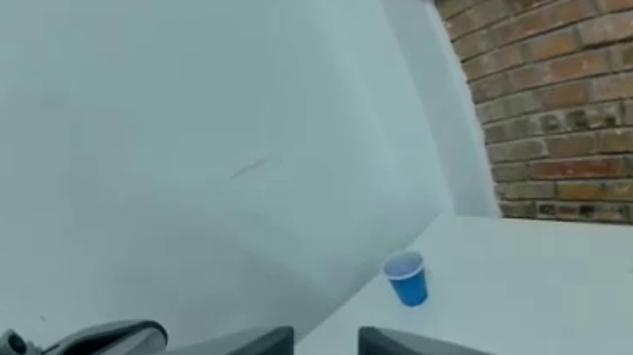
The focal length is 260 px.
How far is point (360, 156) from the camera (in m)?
0.64
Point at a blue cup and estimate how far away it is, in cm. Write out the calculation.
Position in the image: (405, 268)
Edge pixels: (398, 255), (421, 302)
Size in the image = √((421 - 398)² + (302 - 255)²) = 52 px
True size ≈ 8.9 cm
Depth = focal length × true size / size in the image = 260 × 8.9 / 52 = 44.5 cm
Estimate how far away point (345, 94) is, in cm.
61.6
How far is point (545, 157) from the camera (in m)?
0.54
